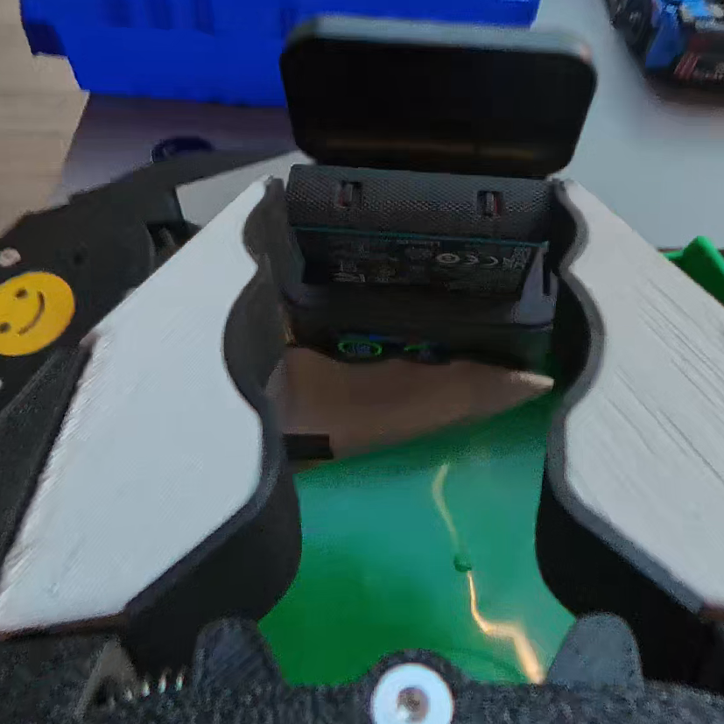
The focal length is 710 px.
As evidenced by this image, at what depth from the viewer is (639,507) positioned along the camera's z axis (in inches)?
2.84

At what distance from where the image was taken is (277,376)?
192 millimetres

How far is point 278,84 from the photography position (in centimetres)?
42.1

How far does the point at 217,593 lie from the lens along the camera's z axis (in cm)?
7.3

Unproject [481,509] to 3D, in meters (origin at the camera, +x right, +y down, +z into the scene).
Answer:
(0.063, 0.071, 0.367)

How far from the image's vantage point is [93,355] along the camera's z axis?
0.306ft

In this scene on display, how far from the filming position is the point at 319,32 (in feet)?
0.493

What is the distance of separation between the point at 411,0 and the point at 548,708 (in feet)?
1.249

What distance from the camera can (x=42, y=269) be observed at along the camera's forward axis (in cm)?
20.8

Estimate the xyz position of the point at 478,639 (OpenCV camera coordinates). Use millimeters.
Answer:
(54, 120, 334)

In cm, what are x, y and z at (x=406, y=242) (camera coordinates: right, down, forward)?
(1.0, -2.7, 14.9)

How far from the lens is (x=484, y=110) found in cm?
16.3

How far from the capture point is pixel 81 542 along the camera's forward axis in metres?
0.073
